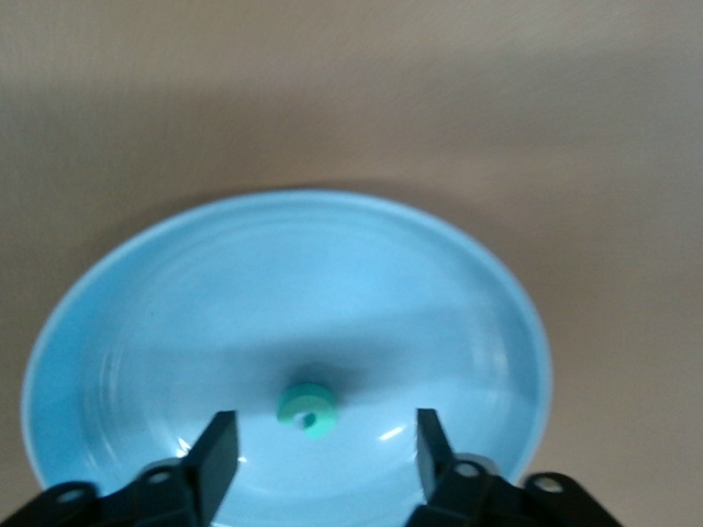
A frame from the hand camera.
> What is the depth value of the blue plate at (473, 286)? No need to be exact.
I'd say 7 inches.
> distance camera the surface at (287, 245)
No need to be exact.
It's about 6 inches away.
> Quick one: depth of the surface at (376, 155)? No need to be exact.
Somewhere near 6 inches.
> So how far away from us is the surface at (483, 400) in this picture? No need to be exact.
8 inches, roughly.
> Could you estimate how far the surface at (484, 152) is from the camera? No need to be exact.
I'd say 6 inches.
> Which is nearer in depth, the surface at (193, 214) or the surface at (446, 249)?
Pretty sure it's the surface at (193, 214).
